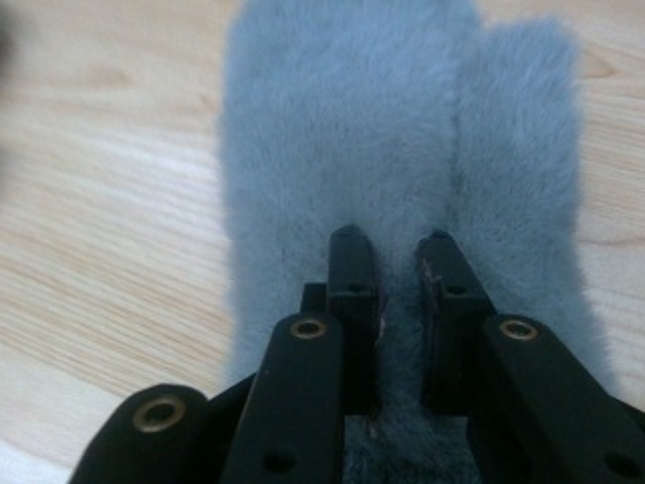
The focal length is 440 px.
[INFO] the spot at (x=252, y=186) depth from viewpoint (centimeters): 12.4
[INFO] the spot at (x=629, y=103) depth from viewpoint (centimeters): 14.7
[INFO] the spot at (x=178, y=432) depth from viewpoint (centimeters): 5.6
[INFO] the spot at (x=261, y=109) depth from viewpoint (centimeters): 13.8
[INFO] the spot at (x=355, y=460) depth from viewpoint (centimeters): 8.6
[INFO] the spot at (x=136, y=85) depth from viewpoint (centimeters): 16.1
